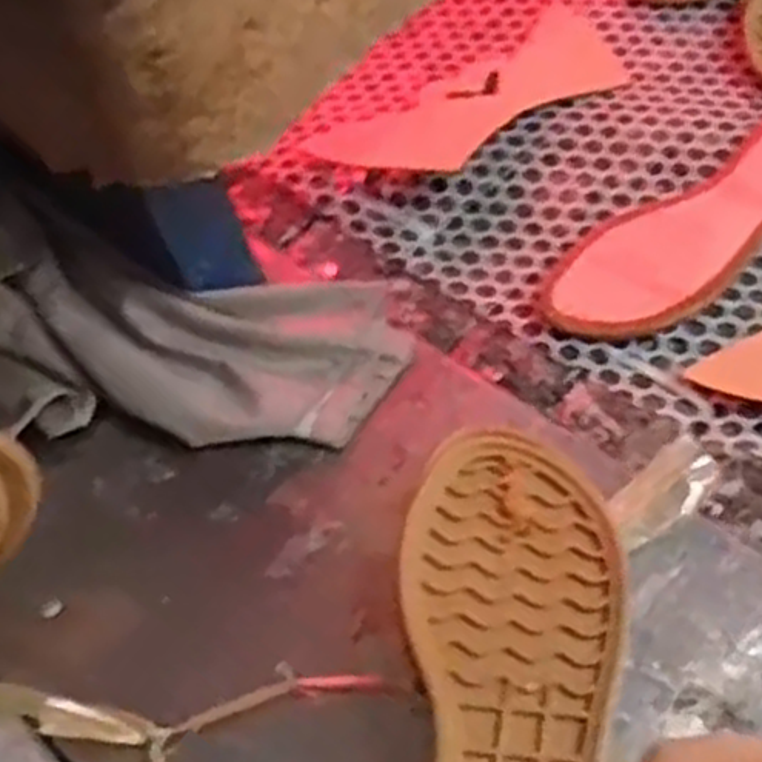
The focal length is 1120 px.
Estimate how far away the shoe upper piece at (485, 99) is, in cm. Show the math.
Endpoints: (327, 161), (594, 24)
Real size ≈ 18.8 cm
Size in pixels = √((594 − 327)² + (161 − 24)²) = 300 px
Depth = focal length × real size ÷ size in pixels = 1120 × 18.8 ÷ 300 = 70.2 cm
